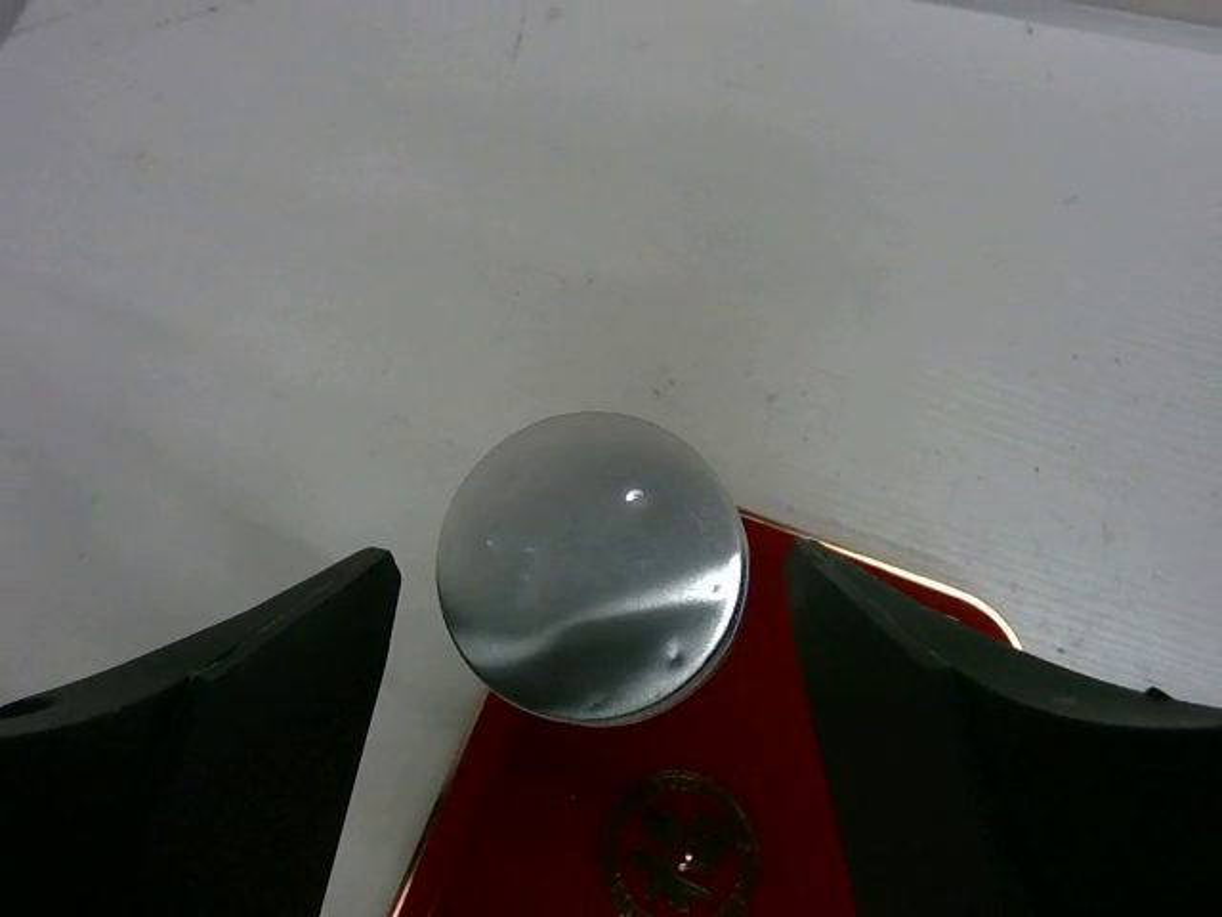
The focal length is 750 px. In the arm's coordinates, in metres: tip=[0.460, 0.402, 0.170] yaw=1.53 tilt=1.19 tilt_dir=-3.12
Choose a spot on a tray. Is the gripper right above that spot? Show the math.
Tray: pixel (575, 824)
Spot straight below the gripper: (589, 562)
Offset right in the image ≈ -0.031 m
Offset up in the image ≈ -0.067 m
Image right, in the arm's axes = (cos(yaw), sin(yaw)) = (cos(1.53), sin(1.53)) = (0.041, 0.999)
Image up, in the arm's axes = (-sin(yaw), cos(yaw)) = (-0.999, 0.041)
Move = offset right * image right + offset up * image up = -0.031 * (0.041, 0.999) + (-0.067) * (-0.999, 0.041) = (0.066, -0.034) m
New position = tip + move = (0.460, 0.402) + (0.066, -0.034) = (0.526, 0.368) m
Length of the move = sqrt(0.066^2 + (-0.034)^2) = 0.074 m
Lined up (within 0.02 m)? 0.074 >= 0.02, so no
